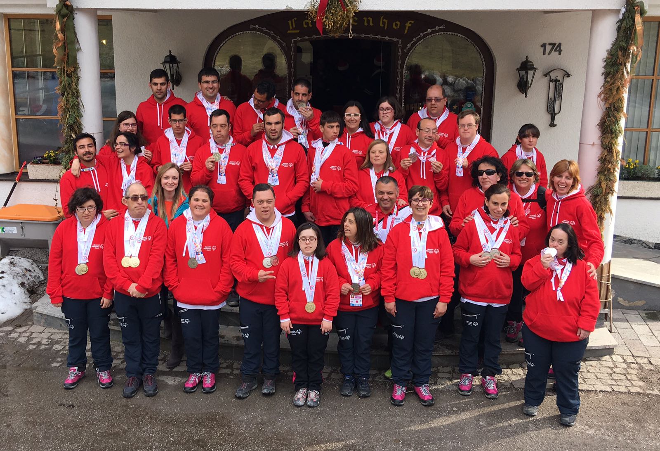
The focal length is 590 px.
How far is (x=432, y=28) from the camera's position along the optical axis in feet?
26.8

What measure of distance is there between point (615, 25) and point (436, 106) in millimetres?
1850

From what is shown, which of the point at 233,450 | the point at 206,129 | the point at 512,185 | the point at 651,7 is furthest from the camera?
the point at 651,7

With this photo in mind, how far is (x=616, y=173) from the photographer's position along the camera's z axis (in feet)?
19.3

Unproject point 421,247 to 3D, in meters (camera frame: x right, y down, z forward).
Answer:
(0.75, 0.18, 4.85)

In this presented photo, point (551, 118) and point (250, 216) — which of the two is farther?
point (551, 118)

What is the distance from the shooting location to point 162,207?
17.5 feet

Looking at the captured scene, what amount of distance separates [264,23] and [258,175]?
11.2ft

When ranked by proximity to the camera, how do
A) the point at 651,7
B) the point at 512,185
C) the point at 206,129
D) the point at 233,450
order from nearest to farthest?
the point at 233,450, the point at 512,185, the point at 206,129, the point at 651,7

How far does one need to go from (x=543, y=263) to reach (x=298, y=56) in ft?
17.1

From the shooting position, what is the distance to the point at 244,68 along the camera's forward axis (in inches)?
332

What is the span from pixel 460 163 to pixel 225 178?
2.30m

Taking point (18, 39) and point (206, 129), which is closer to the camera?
point (206, 129)

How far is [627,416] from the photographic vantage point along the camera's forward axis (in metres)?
4.80

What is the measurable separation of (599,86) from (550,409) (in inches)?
124

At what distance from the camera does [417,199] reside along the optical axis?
479 cm

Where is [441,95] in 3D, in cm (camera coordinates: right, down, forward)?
(119, -138, 627)

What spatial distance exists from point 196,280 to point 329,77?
16.8ft

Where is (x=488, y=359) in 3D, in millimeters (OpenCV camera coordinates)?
(1374, 1163, 5125)

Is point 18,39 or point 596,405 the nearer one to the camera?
point 596,405

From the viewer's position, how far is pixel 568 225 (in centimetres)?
456

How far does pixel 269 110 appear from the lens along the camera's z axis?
5676 mm

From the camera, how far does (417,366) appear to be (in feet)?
16.5
